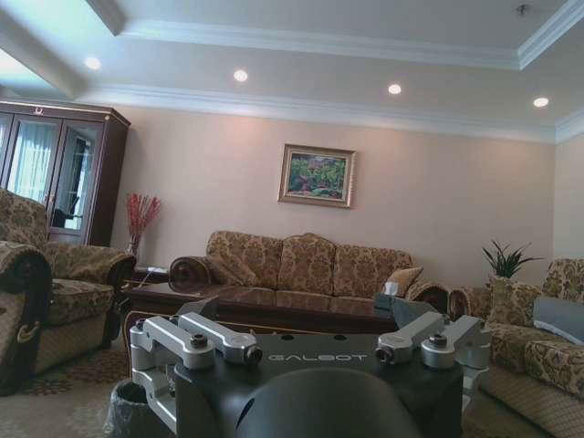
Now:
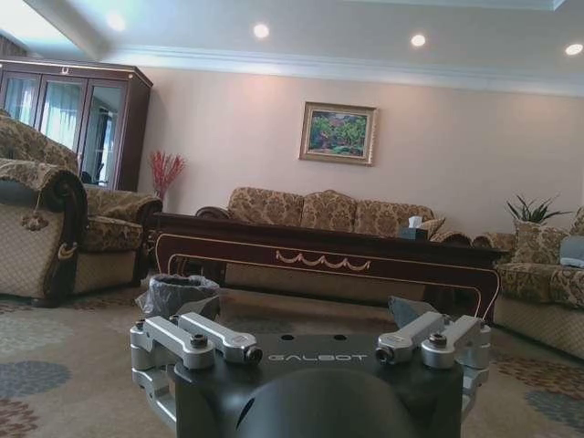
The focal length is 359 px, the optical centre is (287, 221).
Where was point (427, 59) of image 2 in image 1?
[404, 105]
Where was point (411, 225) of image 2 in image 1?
[388, 292]
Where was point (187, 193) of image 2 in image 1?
[164, 236]
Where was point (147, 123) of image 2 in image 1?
[124, 163]
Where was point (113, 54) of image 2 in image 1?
[89, 92]
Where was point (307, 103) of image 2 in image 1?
[286, 145]
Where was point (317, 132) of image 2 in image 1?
[296, 174]
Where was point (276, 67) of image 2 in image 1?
[255, 109]
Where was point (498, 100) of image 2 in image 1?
[472, 146]
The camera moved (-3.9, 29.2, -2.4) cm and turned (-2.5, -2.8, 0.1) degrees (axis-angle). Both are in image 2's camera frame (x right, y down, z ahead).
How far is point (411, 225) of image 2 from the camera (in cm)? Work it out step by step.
Match in image 1: (388, 292)
Lens distortion: small
With the camera's turn undone = (388, 292) rotated by (2.5, 2.8, -0.1) degrees = (406, 277)
Shift in y = 277 - 225 = 52 px
Pixels from centre = 277 - 221 = 56 px
Depth = (focal length * move down - pixels from centre * move ahead) / shift = (359 * 29.2 - 56 * (-2.4)) / 52 = (10482.8 - (-134.4)) / 52 = 10617.2 / 52 = 204.2 cm
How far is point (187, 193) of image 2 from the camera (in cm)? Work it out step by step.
Match in image 1: (164, 236)
Lens distortion: small
With the camera's turn undone = (164, 236) rotated by (2.5, 2.8, -0.1) degrees = (183, 220)
Shift in y = 220 - 193 = 27 px
Pixels from centre = 220 - 221 = -1 px
Depth = (focal length * move down - pixels from centre * move ahead) / shift = (359 * 29.2 - (-1) * (-2.4)) / 27 = (10482.8 - 2.4) / 27 = 10480.4 / 27 = 388.2 cm
